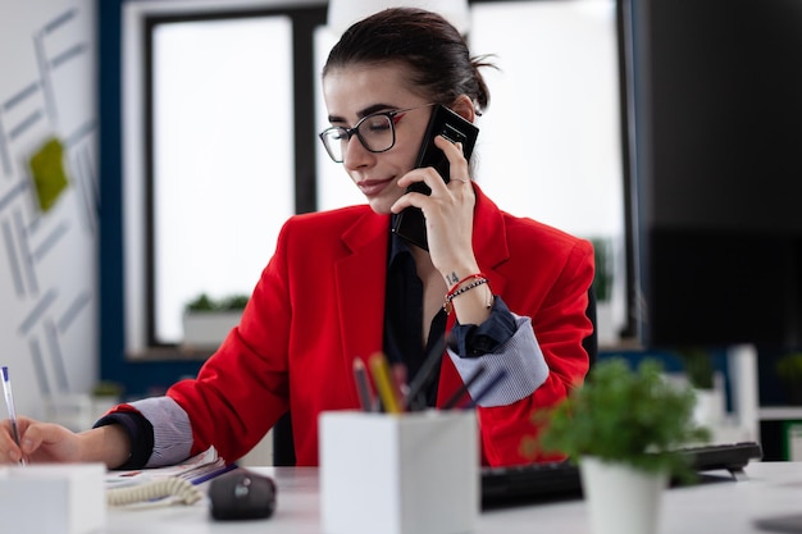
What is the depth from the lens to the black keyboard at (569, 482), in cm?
93.2
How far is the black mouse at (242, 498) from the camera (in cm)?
86.9
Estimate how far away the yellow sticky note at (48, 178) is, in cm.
386.5
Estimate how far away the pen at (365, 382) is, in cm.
74.2
